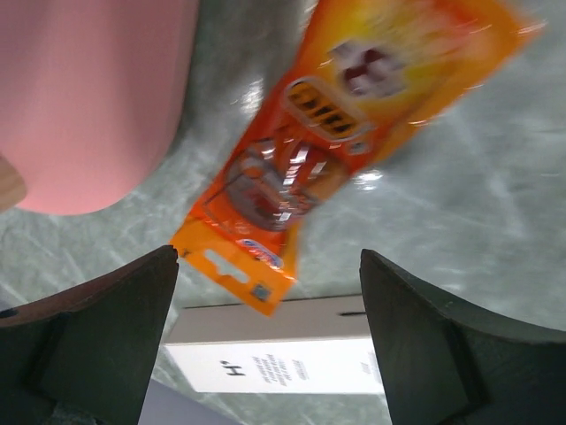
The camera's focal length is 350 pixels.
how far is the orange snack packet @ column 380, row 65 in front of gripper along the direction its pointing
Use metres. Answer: 0.040 metres.
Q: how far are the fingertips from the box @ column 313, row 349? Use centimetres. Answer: 9.4 centimetres.
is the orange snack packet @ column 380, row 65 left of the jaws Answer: No.
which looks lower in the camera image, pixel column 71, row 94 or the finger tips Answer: The finger tips.
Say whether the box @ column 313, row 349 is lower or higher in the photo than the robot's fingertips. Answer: Lower.
